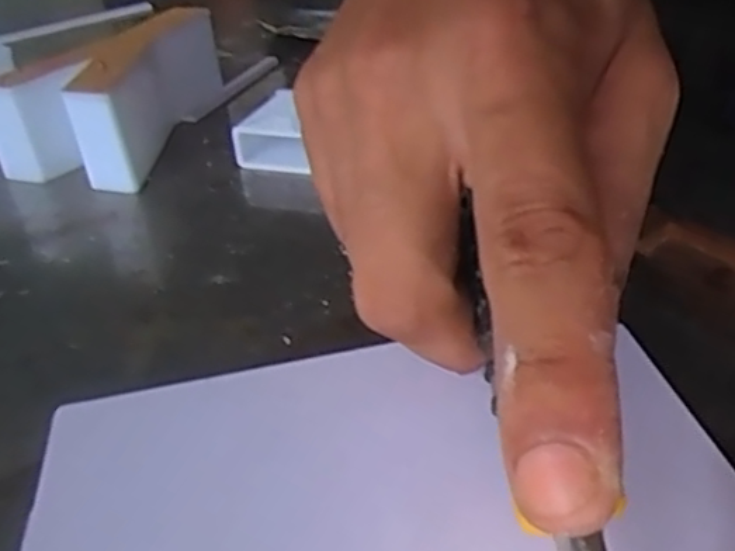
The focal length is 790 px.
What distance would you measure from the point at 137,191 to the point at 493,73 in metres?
0.199

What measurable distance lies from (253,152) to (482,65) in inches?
7.39

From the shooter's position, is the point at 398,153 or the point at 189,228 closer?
the point at 398,153

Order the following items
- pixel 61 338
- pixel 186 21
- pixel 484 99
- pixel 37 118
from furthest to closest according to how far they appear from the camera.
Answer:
pixel 186 21
pixel 37 118
pixel 61 338
pixel 484 99

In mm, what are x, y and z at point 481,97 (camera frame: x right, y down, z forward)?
(21, -32, 144)

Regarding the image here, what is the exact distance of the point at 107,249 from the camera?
10.73 inches

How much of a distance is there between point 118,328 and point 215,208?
0.075 metres

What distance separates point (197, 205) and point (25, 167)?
3.37 inches

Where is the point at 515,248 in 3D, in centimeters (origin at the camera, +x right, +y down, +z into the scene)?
(2.4, -0.5, 13.2)

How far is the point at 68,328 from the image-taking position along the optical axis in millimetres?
233

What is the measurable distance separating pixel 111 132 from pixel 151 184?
2.7cm

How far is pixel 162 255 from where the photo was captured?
0.267 meters

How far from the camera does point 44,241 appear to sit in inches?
11.16

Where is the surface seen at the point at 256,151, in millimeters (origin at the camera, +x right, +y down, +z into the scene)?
(-45, -51, 321)

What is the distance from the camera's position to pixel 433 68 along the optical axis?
0.153m

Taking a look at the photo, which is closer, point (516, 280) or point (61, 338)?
point (516, 280)

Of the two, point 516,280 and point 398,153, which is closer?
point 516,280

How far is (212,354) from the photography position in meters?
0.219

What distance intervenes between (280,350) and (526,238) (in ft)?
0.341

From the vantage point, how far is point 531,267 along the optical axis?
0.130m

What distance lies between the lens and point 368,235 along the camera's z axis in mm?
159

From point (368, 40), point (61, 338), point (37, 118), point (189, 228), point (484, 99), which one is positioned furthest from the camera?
point (37, 118)

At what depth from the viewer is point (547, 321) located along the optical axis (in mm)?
125
